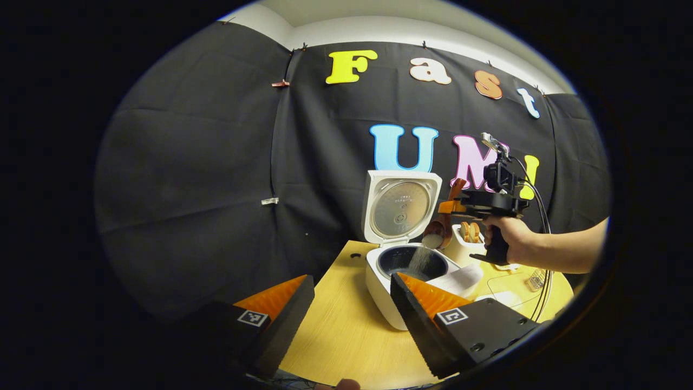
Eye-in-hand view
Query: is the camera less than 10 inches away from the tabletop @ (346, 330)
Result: no
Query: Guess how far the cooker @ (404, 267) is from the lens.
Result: 21.2 inches
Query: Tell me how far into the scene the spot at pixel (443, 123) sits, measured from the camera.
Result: 26.9 inches
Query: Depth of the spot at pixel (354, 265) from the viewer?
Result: 26.6 inches
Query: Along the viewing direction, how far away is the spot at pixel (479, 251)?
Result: 18.5 inches
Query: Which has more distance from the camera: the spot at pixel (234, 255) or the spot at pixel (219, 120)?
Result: the spot at pixel (234, 255)
